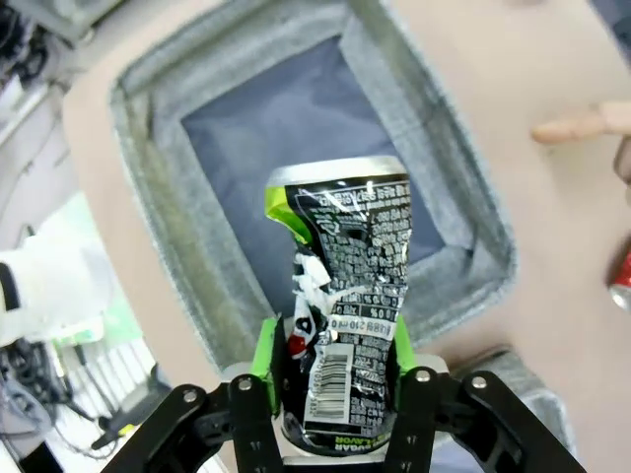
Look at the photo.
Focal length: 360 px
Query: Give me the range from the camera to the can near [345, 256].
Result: Around 11.0cm.
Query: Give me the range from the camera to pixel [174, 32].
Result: Around 22.9cm.
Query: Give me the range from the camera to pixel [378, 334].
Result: Around 11.1cm.
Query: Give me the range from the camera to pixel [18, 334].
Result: Around 31.8cm.
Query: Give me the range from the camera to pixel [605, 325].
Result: Around 27.5cm.
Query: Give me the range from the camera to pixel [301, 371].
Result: Around 12.2cm.
